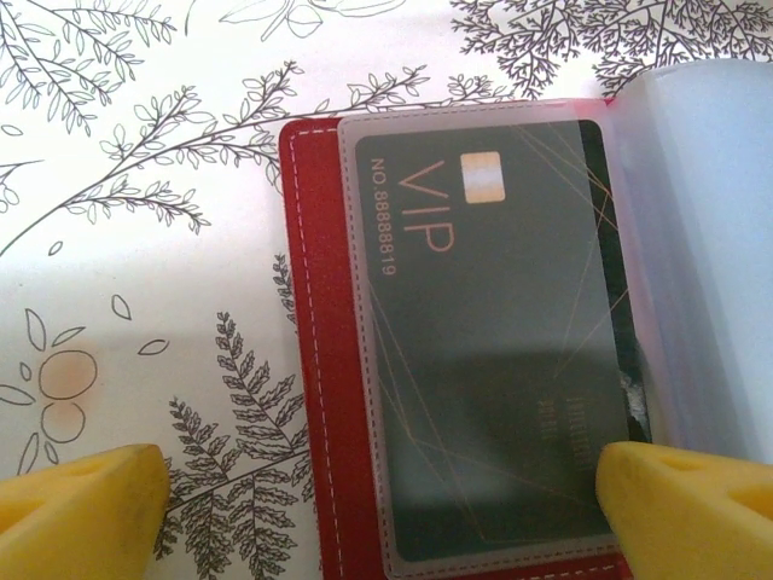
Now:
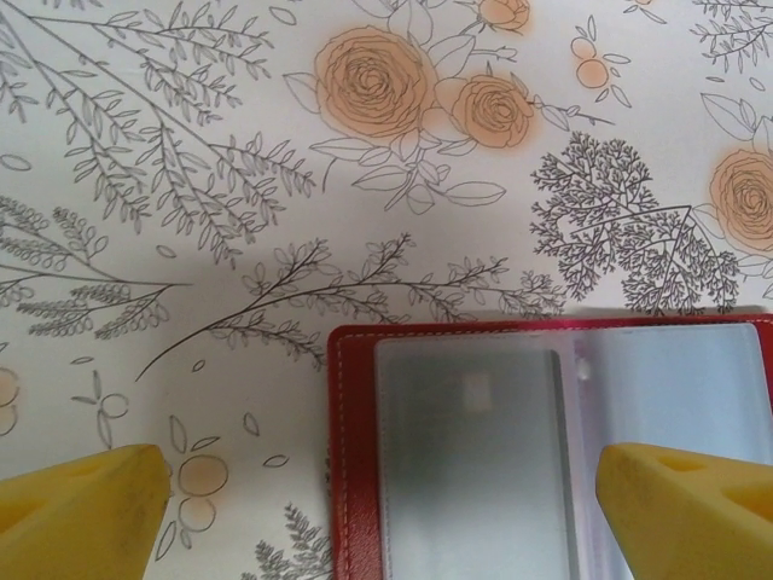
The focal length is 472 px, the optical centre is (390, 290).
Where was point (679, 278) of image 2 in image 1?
[678, 48]
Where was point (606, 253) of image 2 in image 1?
[564, 36]
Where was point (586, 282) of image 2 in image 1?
[540, 75]
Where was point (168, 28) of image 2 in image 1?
out of view
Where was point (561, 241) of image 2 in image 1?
[496, 33]
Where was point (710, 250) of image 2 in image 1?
[721, 6]
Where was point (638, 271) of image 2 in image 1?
[614, 50]
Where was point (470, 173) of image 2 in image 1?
out of view
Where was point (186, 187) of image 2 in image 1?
[30, 59]
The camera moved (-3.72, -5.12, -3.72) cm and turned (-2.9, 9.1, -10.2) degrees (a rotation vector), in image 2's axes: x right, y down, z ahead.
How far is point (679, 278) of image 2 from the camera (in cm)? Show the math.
Same point in image 1: (678, 48)
Lens distortion: small
With the camera's turn undone = (678, 48) rotated by (2.9, -9.1, 10.2) degrees = (626, 85)
Parallax in y = 85 - 278 = -193 px
Pixels from centre = 85 - 290 = -205 px
Depth = (focal length · move down - pixels from centre · move ahead) / parallax = (472 · (-5.12) - (-205) · (-3.72)) / (-193) = (-2416.64 - 762.6) / (-193) = -3179.24 / (-193) = 16.5 cm
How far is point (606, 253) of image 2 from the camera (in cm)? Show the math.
Same point in image 1: (564, 36)
Lens distortion: small
With the camera's turn undone = (564, 36) rotated by (2.9, -9.1, 10.2) degrees = (529, 46)
Parallax in y = 46 - 253 = -207 px
Pixels from centre = 46 - 290 = -244 px
Depth = (focal length · move down - pixels from centre · move ahead) / parallax = (472 · (-5.12) - (-244) · (-3.72)) / (-207) = (-2416.64 - 907.68) / (-207) = -3324.32 / (-207) = 16.1 cm
